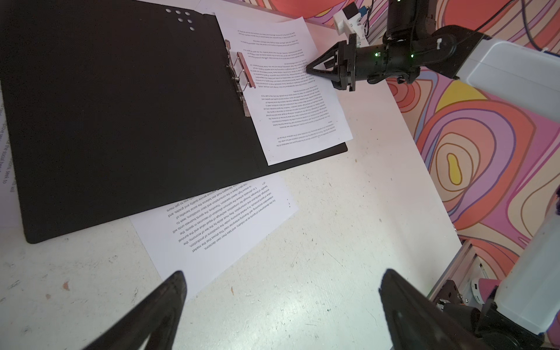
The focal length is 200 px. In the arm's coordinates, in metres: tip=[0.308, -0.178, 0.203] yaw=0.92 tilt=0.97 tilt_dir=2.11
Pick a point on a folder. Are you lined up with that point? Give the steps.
Folder: at (133, 134)
Spot straight below the gripper: (207, 270)
Gap right in the image ≈ -0.113 m
Gap up in the image ≈ 0.150 m
Image right, in the arm's axes = (cos(yaw), sin(yaw)) = (cos(0.92), sin(0.92)) = (0.606, 0.796)
Image up, in the arm's axes = (-sin(yaw), cos(yaw)) = (-0.796, 0.606)
Move = gap right × image right + gap up × image up = -0.113 × (0.606, 0.796) + 0.150 × (-0.796, 0.606) = (-0.188, 0.001) m
Target = tip + move = (0.308, -0.178) + (-0.188, 0.001) = (0.120, -0.177) m
Length of the move = √((-0.188)² + 0.001²) = 0.188 m
Lined up (within 0.02 m)? 0.188 ≥ 0.02, so no
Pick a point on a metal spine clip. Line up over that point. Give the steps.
Metal spine clip: at (243, 79)
Spot straight below the gripper: (207, 270)
Gap right in the image ≈ 0.022 m
Gap up in the image ≈ 0.302 m
Image right, in the arm's axes = (cos(yaw), sin(yaw)) = (cos(0.92), sin(0.92)) = (0.606, 0.796)
Image up, in the arm's axes = (-sin(yaw), cos(yaw)) = (-0.796, 0.606)
Move = gap right × image right + gap up × image up = 0.022 × (0.606, 0.796) + 0.302 × (-0.796, 0.606) = (-0.227, 0.201) m
Target = tip + move = (0.308, -0.178) + (-0.227, 0.201) = (0.081, 0.023) m
Length of the move = √((-0.227)² + 0.201²) = 0.303 m
Lined up before the move (within 0.02 m)? 0.303 ≥ 0.02, so no
